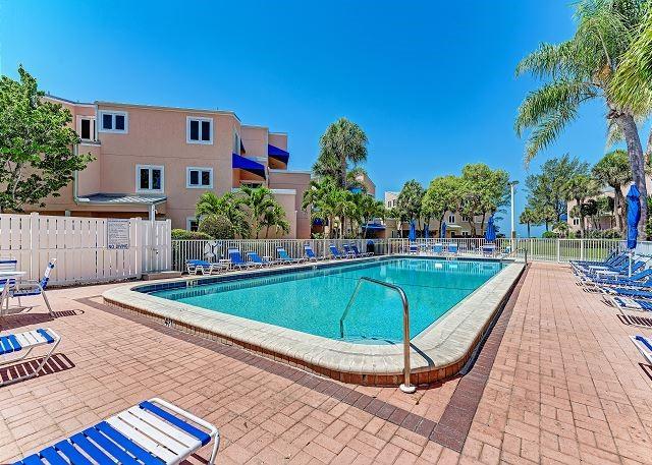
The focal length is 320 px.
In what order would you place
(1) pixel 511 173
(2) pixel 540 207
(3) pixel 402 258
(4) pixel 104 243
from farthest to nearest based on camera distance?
1. (2) pixel 540 207
2. (1) pixel 511 173
3. (3) pixel 402 258
4. (4) pixel 104 243

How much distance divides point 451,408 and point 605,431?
4.20ft

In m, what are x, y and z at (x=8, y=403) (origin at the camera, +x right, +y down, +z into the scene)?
(-3.21, 1.73, 3.21)

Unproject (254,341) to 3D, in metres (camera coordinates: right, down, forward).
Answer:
(-1.05, 1.59, 4.62)

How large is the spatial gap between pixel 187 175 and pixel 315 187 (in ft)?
29.8

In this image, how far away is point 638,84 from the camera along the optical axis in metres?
5.27

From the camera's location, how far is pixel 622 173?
32656mm

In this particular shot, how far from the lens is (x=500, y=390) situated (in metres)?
3.54

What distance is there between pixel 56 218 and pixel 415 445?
11.6 m

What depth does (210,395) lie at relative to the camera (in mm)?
3389

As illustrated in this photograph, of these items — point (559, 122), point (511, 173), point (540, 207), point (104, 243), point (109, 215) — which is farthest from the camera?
point (540, 207)

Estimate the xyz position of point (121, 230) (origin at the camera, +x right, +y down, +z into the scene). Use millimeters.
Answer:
(-7315, -73, 11344)

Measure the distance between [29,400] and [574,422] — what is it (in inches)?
212

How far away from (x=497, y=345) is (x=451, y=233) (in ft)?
161

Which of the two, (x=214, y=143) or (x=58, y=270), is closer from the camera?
(x=58, y=270)

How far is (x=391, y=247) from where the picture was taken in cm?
2719

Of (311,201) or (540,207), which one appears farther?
(540,207)

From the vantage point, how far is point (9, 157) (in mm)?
16609

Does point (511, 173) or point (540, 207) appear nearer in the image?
point (511, 173)

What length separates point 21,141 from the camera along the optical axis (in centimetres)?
1611

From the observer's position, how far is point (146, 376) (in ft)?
12.5

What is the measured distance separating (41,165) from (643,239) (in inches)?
1166

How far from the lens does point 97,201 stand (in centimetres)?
1880
